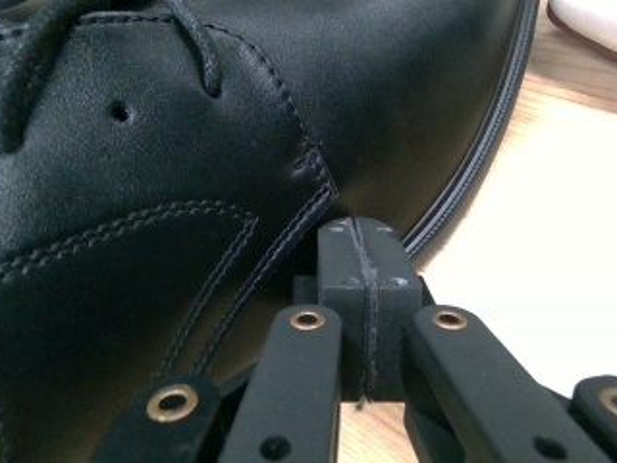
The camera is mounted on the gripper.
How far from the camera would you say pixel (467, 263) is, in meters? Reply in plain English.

Pixel (467, 263) has a depth from the camera of 0.130 meters.

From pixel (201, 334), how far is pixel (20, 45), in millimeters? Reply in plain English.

The segment joining pixel (201, 334) and pixel (20, 45) has a length of 58 millimeters.

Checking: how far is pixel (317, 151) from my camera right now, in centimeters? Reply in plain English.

Pixel (317, 151) lies at roughly 9.1 centimeters from the camera.

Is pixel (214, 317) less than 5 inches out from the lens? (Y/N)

Y

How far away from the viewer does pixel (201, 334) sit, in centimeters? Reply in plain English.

The distance between the lens and pixel (201, 334) is 8.6 centimeters.

